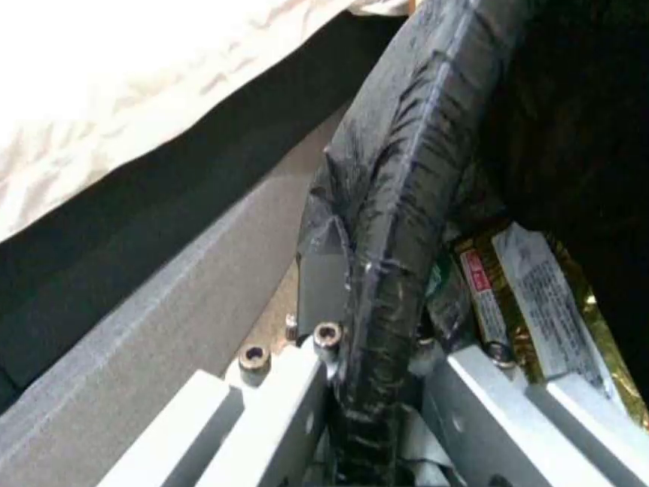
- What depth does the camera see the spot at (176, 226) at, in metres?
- 0.484 metres
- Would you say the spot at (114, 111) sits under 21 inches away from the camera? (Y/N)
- Y
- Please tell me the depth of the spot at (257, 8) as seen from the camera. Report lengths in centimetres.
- 45.1 centimetres
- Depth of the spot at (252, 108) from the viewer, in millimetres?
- 536 millimetres
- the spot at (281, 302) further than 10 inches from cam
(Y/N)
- Y
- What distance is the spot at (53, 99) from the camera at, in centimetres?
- 30.9 centimetres
